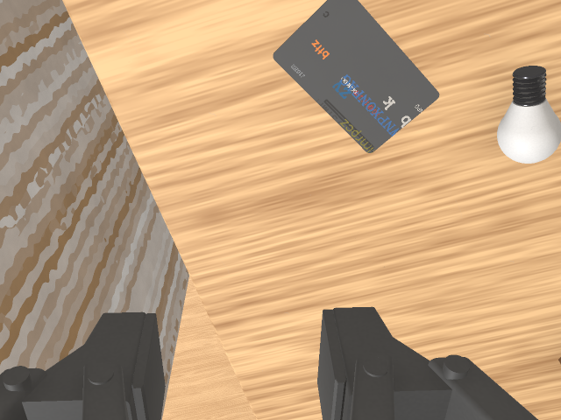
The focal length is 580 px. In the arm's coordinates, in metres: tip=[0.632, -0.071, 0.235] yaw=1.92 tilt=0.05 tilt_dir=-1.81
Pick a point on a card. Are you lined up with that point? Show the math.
Card: at (356, 73)
Spot straight below the gripper: (257, 56)
Offset right in the image ≈ 0.056 m
Offset up in the image ≈ -0.009 m
Image right, in the arm's axes = (cos(yaw), sin(yaw)) = (cos(1.92), sin(1.92)) = (-0.342, 0.940)
Image up, in the arm's axes = (-sin(yaw), cos(yaw)) = (-0.940, -0.342)
Move = offset right * image right + offset up * image up = 0.056 * (-0.342, 0.940) + (-0.009) * (-0.940, -0.342) = (-0.011, 0.056) m
New position = tip + move = (0.632, -0.071) + (-0.011, 0.056) = (0.621, -0.015) m
Length of the move = sqrt((-0.011)^2 + 0.056^2) = 0.057 m
Lined up (within 0.02 m)? 0.057 >= 0.02, so no
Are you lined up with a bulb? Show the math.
Bulb: at (529, 119)
Spot straight below the gripper: (257, 56)
Offset right in the image ≈ 0.148 m
Offset up in the image ≈ -0.025 m
Image right, in the arm's axes = (cos(yaw), sin(yaw)) = (cos(1.92), sin(1.92)) = (-0.342, 0.940)
Image up, in the arm's axes = (-sin(yaw), cos(yaw)) = (-0.940, -0.342)
Move = offset right * image right + offset up * image up = 0.148 * (-0.342, 0.940) + (-0.025) * (-0.940, -0.342) = (-0.027, 0.148) m
New position = tip + move = (0.632, -0.071) + (-0.027, 0.148) = (0.605, 0.077) m
Length of the move = sqrt((-0.027)^2 + 0.148^2) = 0.150 m
Lined up (within 0.02 m)? 0.150 >= 0.02, so no
